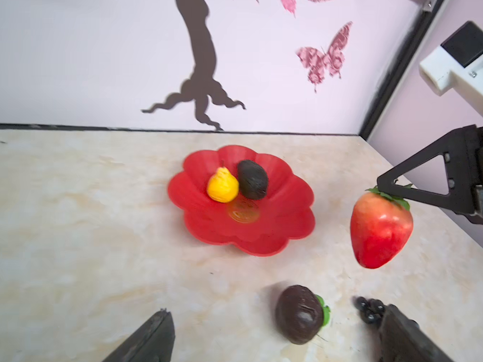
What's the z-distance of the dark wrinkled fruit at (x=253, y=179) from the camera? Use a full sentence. From the lens, the dark wrinkled fruit at (x=253, y=179) is about 0.443 m away.
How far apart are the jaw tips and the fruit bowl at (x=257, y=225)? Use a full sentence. The gap from the gripper tips to the fruit bowl is around 0.336 m.
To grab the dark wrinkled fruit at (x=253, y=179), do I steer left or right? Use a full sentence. Measured against the claw, the dark wrinkled fruit at (x=253, y=179) lies left.
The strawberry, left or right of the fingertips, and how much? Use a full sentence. The left-right offset of the strawberry with respect to the end effector is 0.106 m to the right.
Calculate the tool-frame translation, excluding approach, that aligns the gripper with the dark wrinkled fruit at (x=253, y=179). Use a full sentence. The in-plane displacement from the gripper axis to the dark wrinkled fruit at (x=253, y=179) amounts to 0.038 m to the left and 0.096 m down.
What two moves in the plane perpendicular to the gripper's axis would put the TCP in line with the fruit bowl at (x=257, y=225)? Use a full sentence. To line the gripper up with the fruit bowl at (x=257, y=225) in its own frame, it should move 0.028 m to the left and 0.160 m down.
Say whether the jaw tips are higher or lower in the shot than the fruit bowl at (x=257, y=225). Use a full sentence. In the shot, the jaw tips appear lower than the fruit bowl at (x=257, y=225).
